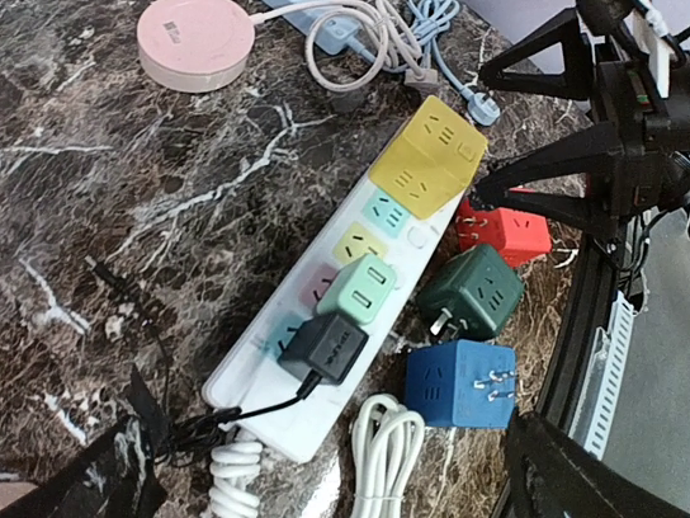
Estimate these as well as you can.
Which word, left or right, makes 'the plug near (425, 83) is not to the ___ of the gripper' true from the camera's view?
a: right b: left
b

If y counts upward from the bottom of the image, does max(y of the plug, y of the socket cube near (462, 381)) equal the y of the plug?
a: yes b: no
a

From the camera's view, to sweep the plug away from the gripper, do you sweep to the left?
a: yes b: no
b

Picture a shutter sliding up over the image from the bottom. Which gets covered first: the socket cube near (462, 381) or the plug?
a: the plug b: the socket cube
b

